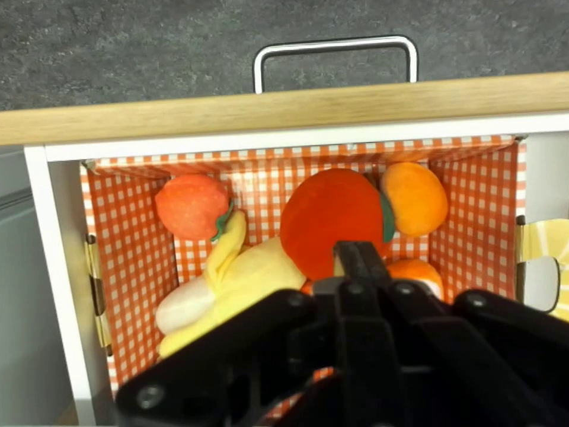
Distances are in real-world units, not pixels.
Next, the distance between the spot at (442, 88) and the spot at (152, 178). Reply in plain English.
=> I'd say 21.3cm.
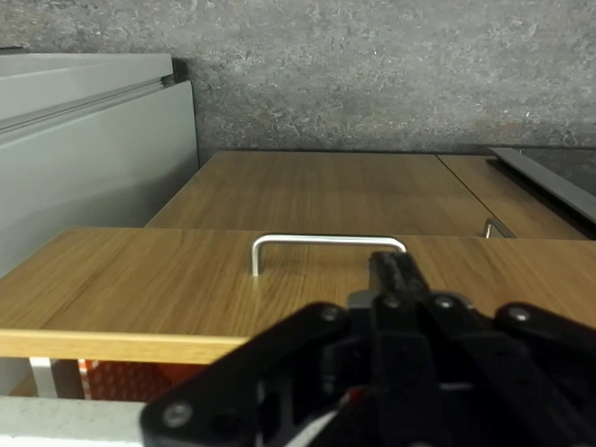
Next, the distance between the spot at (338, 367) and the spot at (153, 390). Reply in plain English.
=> I'd say 26.1cm.
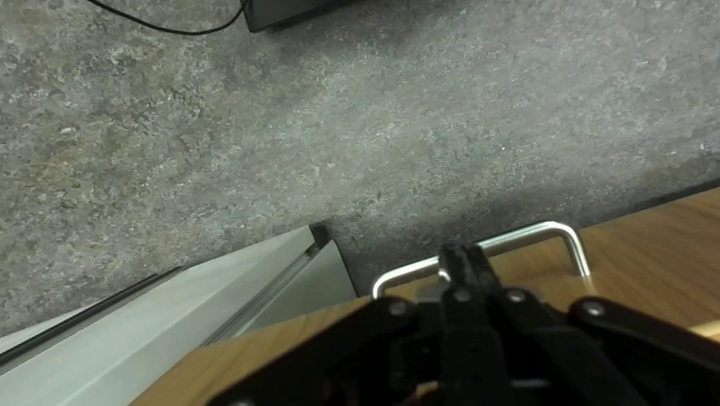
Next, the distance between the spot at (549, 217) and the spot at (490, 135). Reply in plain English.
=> I'd say 20.5cm.
